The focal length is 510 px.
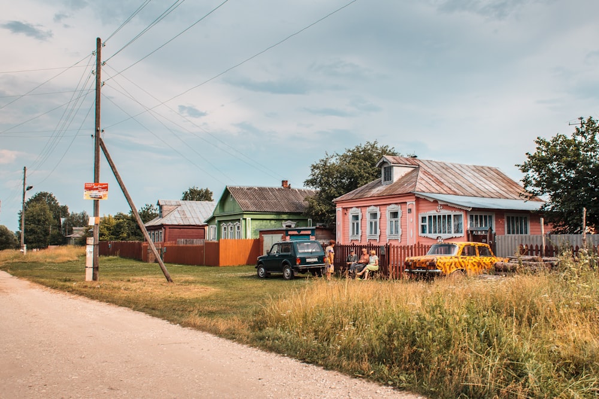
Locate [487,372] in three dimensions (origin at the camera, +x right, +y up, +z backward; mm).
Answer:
(2013, -1856, -5422)

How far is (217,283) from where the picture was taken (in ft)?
63.5

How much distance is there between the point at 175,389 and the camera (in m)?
5.40

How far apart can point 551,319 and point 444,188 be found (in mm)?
21560

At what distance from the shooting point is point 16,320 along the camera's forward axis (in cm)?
1008

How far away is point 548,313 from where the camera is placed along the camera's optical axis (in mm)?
7027

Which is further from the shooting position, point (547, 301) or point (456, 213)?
point (456, 213)

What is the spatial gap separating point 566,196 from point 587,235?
1.73m

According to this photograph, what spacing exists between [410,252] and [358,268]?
2.10 metres

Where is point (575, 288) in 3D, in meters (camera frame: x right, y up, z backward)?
(4.16, -1.35, -7.63)

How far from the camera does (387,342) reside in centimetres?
661

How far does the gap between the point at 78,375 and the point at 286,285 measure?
1205 cm

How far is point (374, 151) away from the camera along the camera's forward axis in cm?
4038

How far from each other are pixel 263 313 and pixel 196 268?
72.8 ft

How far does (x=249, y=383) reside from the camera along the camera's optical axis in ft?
18.6

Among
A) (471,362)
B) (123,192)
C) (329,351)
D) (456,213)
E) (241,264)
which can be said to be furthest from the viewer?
(241,264)

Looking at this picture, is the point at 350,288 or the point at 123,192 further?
the point at 123,192

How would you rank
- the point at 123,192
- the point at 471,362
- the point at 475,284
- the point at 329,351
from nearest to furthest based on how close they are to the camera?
the point at 471,362, the point at 329,351, the point at 475,284, the point at 123,192

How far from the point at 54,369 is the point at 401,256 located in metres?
15.0

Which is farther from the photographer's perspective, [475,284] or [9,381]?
[475,284]

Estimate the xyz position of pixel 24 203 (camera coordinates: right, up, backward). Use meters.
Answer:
(-27.78, -0.36, -51.03)

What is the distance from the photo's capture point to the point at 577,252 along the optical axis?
16000mm

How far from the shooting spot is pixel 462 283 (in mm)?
8656
